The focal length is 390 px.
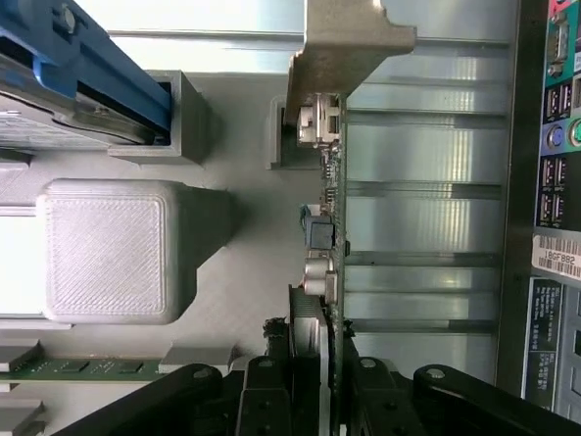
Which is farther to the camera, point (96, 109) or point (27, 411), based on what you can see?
point (27, 411)

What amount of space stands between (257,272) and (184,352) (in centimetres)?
5.8

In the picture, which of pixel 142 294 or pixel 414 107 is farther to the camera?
pixel 414 107

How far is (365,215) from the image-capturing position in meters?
0.22

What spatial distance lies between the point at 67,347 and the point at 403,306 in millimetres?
194

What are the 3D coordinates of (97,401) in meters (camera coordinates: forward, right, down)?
(0.216, -0.110, 0.105)

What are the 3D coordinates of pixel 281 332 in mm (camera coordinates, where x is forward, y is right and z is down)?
(134, -3, 40)

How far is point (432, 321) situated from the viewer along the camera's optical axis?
0.738 ft

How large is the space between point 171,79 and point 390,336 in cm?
18.0

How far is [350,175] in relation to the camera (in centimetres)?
21.9

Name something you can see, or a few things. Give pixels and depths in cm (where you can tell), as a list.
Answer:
- slim green memory stick (72,366): 20.2 cm
- gpu (325,218)
- grey moulded plastic tray (238,267): 21.6 cm

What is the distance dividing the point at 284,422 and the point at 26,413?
20.5cm

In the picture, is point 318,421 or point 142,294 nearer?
point 142,294

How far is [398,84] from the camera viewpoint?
0.21 meters

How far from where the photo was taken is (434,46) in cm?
21.3

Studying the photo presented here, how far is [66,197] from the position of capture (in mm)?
72

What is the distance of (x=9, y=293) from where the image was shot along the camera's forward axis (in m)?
0.20

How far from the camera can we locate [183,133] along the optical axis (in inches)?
6.83
